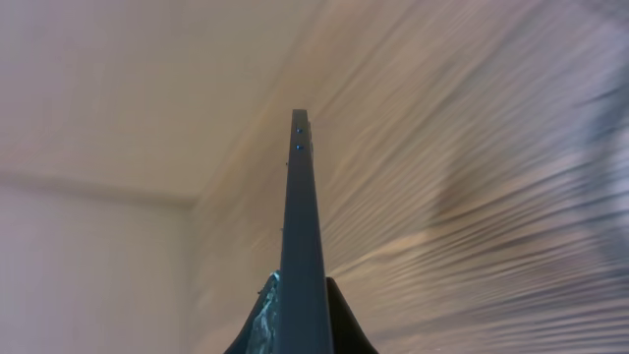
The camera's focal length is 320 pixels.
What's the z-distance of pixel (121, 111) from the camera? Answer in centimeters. That's 58.9 centimeters.
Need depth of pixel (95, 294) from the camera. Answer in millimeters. It's about 769 millimeters away.
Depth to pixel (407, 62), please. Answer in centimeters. It's 31.8 centimeters away.
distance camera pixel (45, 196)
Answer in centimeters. It's 82.9 centimeters away.
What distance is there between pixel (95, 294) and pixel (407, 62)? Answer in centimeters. Just about 86.6 centimeters.
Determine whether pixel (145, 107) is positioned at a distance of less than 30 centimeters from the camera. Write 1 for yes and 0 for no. 0
